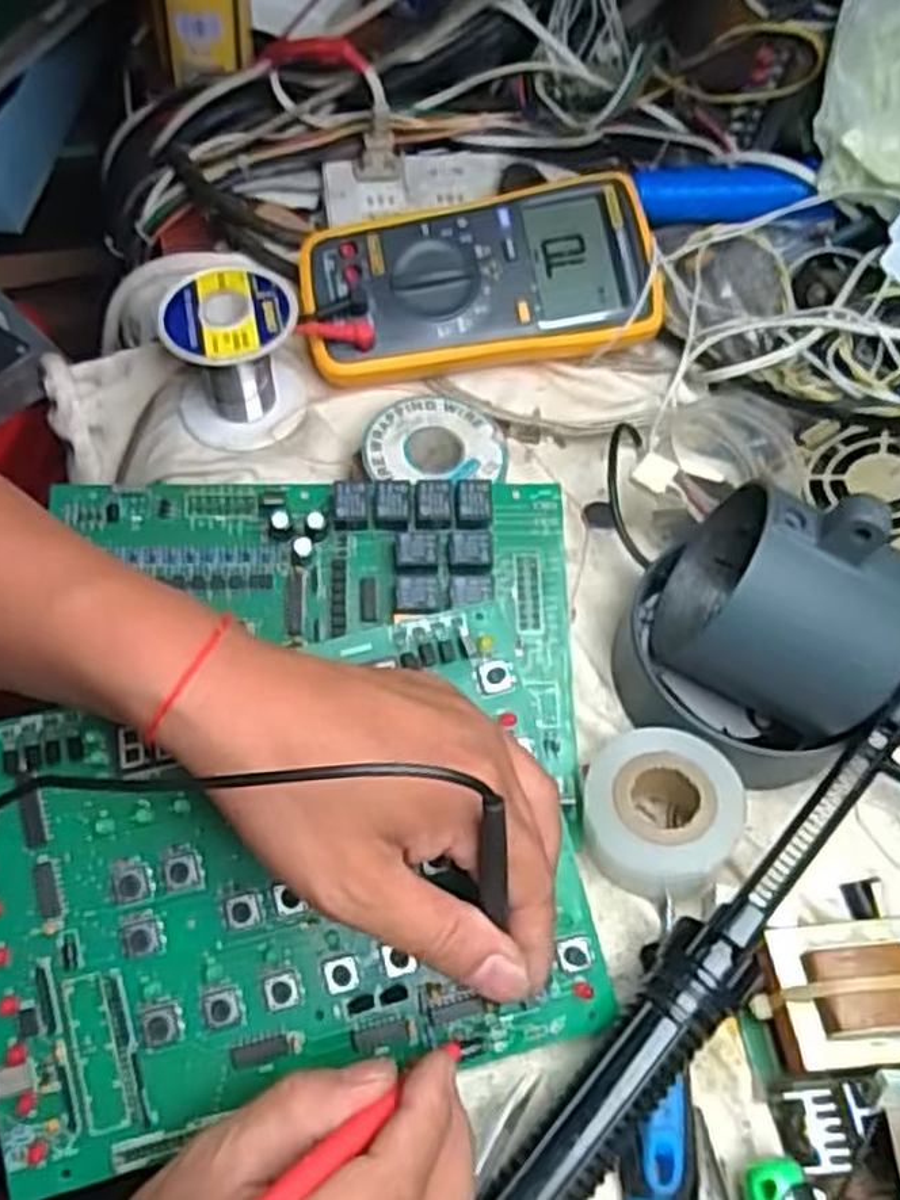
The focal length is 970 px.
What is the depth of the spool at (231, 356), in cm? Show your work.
Opposite edges: (231, 265), (231, 451)
Real size ≈ 9.1 cm
Apparent size = 451 - 265 = 186 px
Distance from the camera = focal length * real size / apparent size = 970 * 9.1 / 186 = 47.5 cm
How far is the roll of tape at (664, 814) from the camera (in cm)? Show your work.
Opposite edges: (664, 727), (664, 899)
Real size ≈ 6.8 cm
Apparent size = 899 - 727 = 172 px
Distance from the camera = focal length * real size / apparent size = 970 * 6.8 / 172 = 38.3 cm
